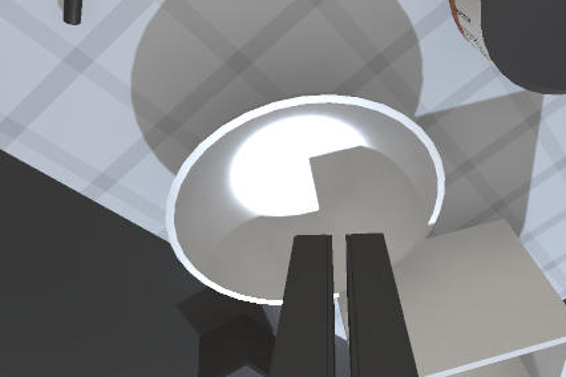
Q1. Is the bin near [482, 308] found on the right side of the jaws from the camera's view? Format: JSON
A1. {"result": true}

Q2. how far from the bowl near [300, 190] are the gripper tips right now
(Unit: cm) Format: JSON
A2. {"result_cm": 12.6}

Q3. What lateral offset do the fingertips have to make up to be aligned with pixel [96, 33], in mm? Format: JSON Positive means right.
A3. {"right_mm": -81}

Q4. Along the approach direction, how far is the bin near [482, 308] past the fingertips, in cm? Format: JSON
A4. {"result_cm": 8.5}

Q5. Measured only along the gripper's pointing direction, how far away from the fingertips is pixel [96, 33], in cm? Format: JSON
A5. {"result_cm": 9.3}

